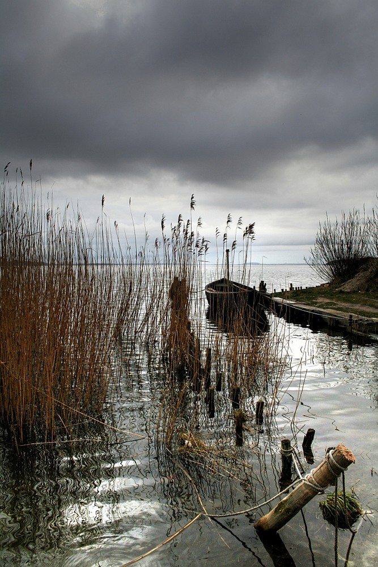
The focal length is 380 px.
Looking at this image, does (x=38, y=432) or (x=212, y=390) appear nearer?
(x=38, y=432)

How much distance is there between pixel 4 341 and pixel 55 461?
3.47 ft

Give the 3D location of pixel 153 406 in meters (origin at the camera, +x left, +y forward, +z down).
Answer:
(0.40, 4.34, 1.40)

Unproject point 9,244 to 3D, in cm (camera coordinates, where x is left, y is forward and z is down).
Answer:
(150, 318, -32)

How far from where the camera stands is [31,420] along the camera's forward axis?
3.22 metres

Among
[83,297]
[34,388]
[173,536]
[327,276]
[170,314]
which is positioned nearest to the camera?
[173,536]

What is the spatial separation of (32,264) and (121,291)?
11.1 ft

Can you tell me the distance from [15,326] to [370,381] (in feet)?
15.1

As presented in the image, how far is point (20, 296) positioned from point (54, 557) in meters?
1.93

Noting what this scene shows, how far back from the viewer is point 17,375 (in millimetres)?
3021

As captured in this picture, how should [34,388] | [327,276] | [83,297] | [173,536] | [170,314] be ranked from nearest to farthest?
1. [173,536]
2. [34,388]
3. [83,297]
4. [170,314]
5. [327,276]

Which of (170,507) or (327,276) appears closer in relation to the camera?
(170,507)

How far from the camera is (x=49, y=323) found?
3230 mm

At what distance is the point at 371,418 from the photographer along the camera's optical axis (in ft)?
13.2

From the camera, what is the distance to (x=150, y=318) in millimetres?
8203

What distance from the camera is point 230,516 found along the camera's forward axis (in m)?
2.46

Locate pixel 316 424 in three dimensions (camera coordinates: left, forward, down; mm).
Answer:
(-1306, 3889, 1442)

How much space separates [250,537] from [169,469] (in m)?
0.87

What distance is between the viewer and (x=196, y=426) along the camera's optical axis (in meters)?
3.78

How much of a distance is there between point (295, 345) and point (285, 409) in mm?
3940

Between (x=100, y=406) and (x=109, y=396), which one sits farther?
(x=109, y=396)

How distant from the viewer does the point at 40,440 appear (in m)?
3.32

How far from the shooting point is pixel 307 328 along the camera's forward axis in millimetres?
10508
